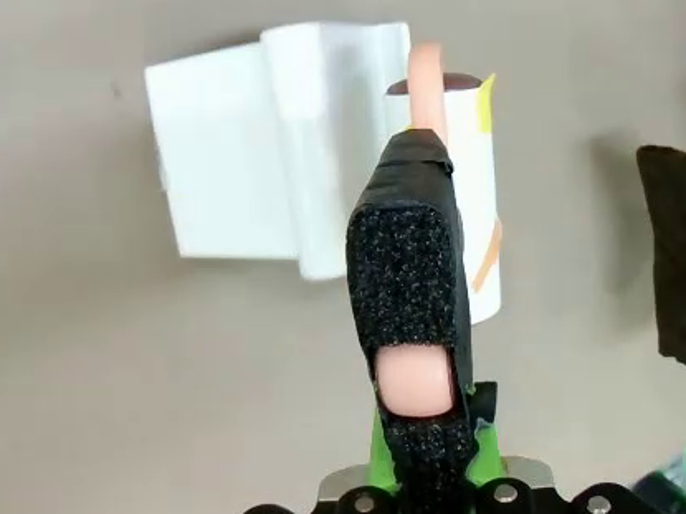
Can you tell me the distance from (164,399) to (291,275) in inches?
4.24

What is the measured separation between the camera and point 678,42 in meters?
0.404

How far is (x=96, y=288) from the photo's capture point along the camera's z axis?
1.034 ft

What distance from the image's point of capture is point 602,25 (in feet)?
1.237

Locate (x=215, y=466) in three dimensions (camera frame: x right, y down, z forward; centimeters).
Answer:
(-8.3, 13.5, 36.5)

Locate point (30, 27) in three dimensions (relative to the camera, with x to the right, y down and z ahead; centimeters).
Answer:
(-16.4, -11.7, 26.8)

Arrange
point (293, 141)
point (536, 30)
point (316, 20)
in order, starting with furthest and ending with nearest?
1. point (536, 30)
2. point (316, 20)
3. point (293, 141)

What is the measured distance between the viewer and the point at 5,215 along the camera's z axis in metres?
0.289

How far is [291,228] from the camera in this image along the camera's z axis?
0.275m

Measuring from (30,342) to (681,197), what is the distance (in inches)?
15.81

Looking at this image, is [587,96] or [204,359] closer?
[204,359]

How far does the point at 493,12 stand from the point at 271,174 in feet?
0.618

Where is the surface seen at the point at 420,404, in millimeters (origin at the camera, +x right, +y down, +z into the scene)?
(14, 27, 107)

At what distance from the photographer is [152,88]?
0.963 ft

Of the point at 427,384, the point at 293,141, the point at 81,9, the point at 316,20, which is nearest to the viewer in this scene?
the point at 427,384

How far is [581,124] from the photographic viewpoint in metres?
0.391

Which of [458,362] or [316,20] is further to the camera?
[316,20]

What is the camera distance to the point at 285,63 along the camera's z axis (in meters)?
0.234

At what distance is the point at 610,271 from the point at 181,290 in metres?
0.315

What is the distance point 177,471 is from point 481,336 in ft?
0.731

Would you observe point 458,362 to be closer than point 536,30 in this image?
Yes

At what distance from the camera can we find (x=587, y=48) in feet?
1.240

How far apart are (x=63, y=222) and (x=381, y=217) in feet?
0.842
